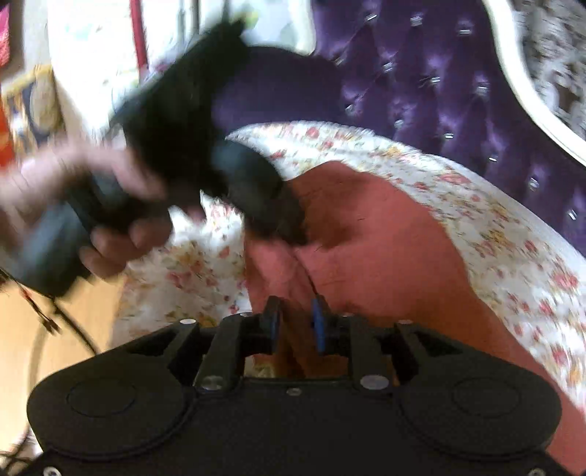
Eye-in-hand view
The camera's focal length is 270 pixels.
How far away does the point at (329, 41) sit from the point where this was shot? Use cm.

Roughly 50 centimeters

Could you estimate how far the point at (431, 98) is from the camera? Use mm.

Roughly 460 millimeters

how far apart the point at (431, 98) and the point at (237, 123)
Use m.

Roughly 0.40 meters

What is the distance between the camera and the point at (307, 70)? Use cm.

Roughly 52 centimeters

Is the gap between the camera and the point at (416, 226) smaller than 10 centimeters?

No

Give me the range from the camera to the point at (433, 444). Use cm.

Roughly 3 centimeters

